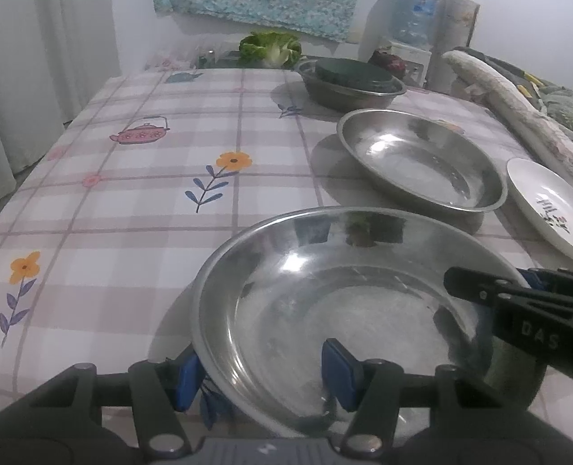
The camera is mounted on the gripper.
From where this photo was taken, how far away is the spot at [157, 368]? Tell me briefly. 9.4cm, roughly.
the depth at the spot at [96, 350]? Tell me briefly. About 17.2cm.
What's the spatial distance between the spot at [426, 369] and the spot at [158, 174]? Tell me briefly. Close to 28.3cm.
Find the distance between the spot at [452, 313] and the camera. Tell me briefly. Around 19.2cm.
